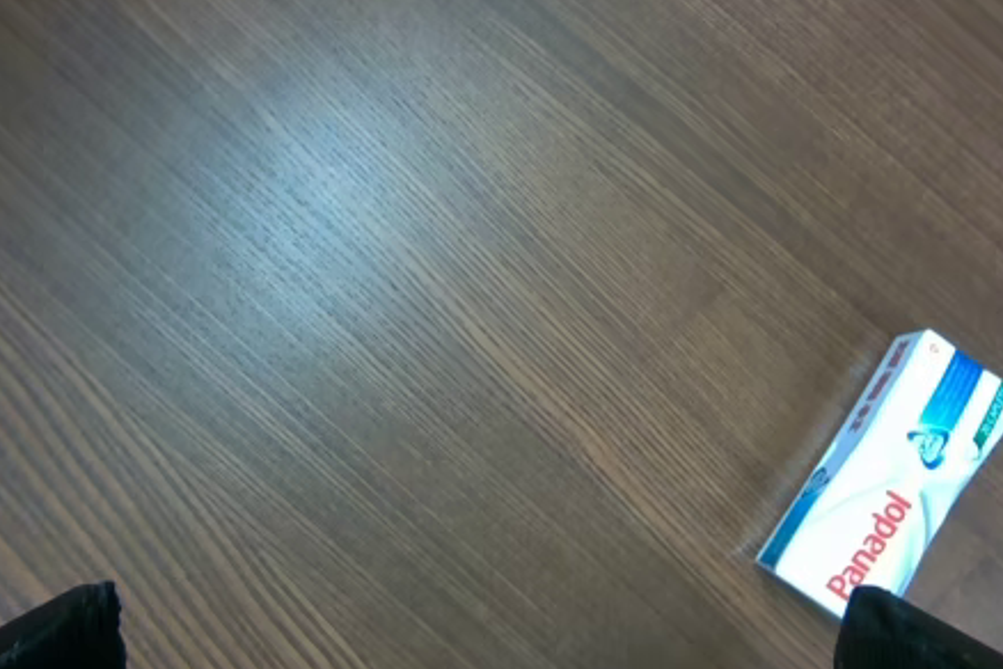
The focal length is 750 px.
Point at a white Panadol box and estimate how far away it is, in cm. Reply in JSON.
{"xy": [937, 406], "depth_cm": 30.0}
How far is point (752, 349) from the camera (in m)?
0.327
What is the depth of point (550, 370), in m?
0.322
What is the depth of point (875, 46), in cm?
34.7
